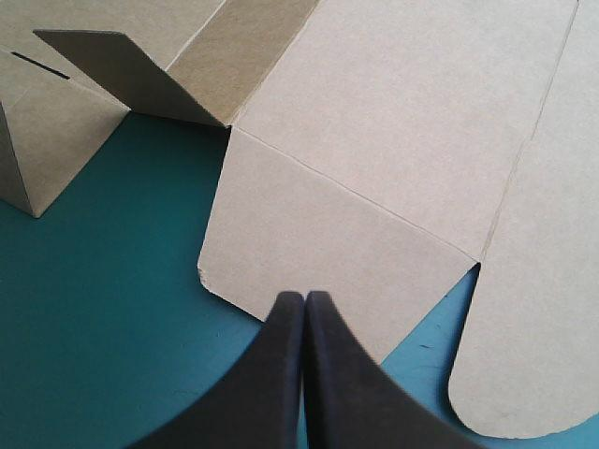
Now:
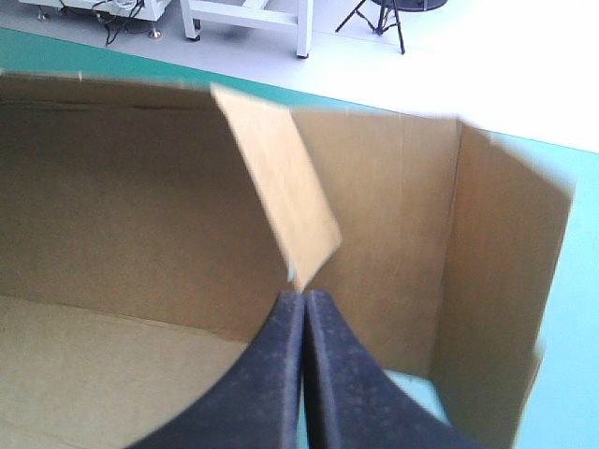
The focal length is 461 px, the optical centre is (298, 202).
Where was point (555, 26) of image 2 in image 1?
out of view
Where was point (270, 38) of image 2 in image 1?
out of view
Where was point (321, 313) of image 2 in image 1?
on the gripper
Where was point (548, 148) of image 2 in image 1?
out of view
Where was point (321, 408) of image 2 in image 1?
on the gripper
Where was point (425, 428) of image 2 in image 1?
on the gripper
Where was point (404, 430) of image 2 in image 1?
on the gripper
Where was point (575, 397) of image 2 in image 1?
out of view
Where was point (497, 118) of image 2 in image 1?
out of view
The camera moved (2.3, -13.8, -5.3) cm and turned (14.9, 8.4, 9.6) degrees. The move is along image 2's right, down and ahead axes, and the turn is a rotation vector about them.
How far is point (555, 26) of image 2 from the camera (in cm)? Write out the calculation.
Match in image 1: out of view, so can't triangulate
Estimated depth: about 205.6 cm
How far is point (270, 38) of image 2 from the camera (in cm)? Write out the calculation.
Match in image 1: out of view, so can't triangulate
Estimated depth: about 192.2 cm
